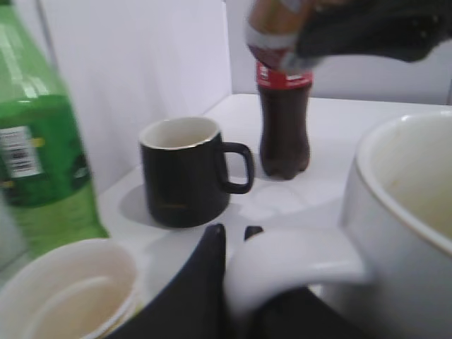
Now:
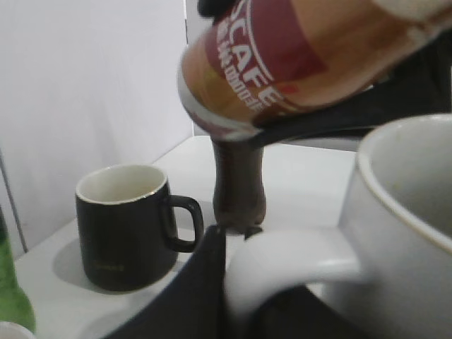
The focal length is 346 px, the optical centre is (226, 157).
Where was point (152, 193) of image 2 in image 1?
[208, 140]
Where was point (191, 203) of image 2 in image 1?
[242, 149]
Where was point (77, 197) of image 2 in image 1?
[141, 144]
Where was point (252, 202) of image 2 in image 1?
[298, 150]
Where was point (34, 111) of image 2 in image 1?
[96, 68]
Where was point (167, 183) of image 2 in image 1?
[220, 131]
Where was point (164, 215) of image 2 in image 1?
[218, 160]
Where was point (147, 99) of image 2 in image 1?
[191, 56]
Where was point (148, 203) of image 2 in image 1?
[205, 149]
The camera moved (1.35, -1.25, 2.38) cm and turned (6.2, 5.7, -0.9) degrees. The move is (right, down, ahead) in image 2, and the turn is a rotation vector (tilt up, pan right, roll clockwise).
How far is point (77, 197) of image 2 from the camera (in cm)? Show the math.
Same point in image 1: (141, 144)
Lens distortion: small
Corrected for the turn = (141, 144) rotated by (-6.2, -5.7, 0.9) degrees = (103, 180)
Shift in x = 103 - 77 = 26 px
Pixels from centre = 103 - 226 = -123 px
Depth = (focal length × move right - pixels from centre × move ahead) / shift = (346 × 1.35 - (-123) × 2.38) / 26 = (467.1 - (-292.74)) / 26 = 759.84 / 26 = 29.2 cm
